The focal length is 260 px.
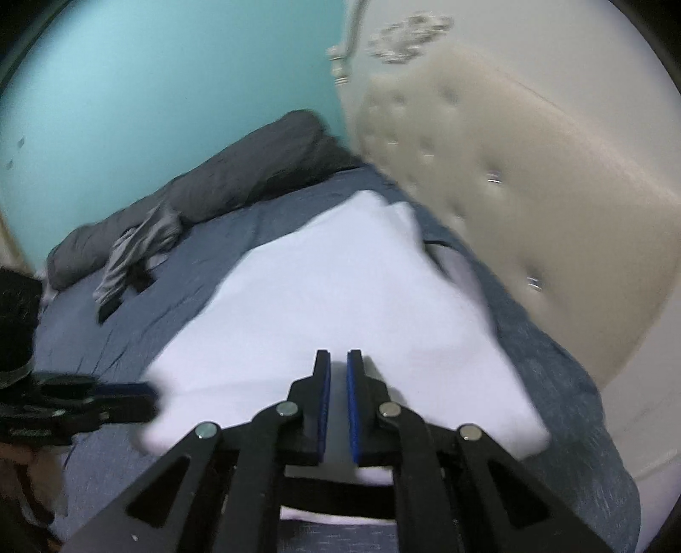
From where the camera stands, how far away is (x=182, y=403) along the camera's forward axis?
0.135 metres

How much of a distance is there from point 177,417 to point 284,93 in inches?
49.19

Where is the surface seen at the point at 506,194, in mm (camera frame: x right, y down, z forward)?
(204, -121, 258)

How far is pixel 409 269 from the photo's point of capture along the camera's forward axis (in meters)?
0.141

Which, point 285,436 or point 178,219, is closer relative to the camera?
point 285,436

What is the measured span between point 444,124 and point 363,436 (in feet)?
1.416

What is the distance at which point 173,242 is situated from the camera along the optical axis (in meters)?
0.824

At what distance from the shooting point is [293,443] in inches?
2.57

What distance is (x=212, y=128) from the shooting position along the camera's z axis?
942 mm

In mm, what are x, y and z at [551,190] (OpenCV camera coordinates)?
(209, -101, 182)

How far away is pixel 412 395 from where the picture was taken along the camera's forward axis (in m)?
0.095

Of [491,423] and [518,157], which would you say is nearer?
[491,423]

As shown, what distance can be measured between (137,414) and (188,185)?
1.052m

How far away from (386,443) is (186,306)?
574 mm

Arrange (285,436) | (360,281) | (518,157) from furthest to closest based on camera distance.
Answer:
(518,157), (360,281), (285,436)

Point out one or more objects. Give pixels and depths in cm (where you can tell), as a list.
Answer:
- teal wall [149, 85]
- crumpled grey cloth [136, 251]: 72.6 cm
- dark grey pillow [238, 179]: 85.9 cm

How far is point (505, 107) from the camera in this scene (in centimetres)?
19.1

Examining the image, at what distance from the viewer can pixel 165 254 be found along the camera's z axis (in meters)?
0.793
